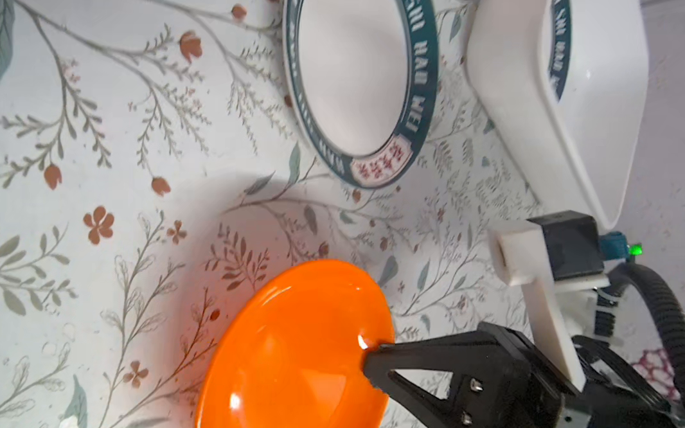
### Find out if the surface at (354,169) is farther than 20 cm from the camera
yes

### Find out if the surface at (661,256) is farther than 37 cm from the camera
yes

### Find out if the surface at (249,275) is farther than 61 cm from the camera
no

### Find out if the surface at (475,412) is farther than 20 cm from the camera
yes

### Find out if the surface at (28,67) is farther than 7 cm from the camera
yes

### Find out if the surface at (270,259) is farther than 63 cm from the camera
no

